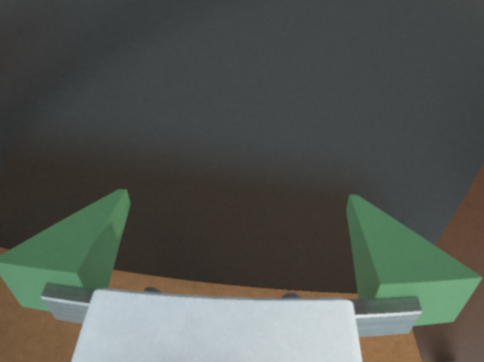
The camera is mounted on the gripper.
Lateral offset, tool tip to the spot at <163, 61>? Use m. left 0.103
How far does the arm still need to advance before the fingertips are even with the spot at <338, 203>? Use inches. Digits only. 11.3
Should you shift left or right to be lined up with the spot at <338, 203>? right
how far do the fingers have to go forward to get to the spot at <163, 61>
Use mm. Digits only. 279
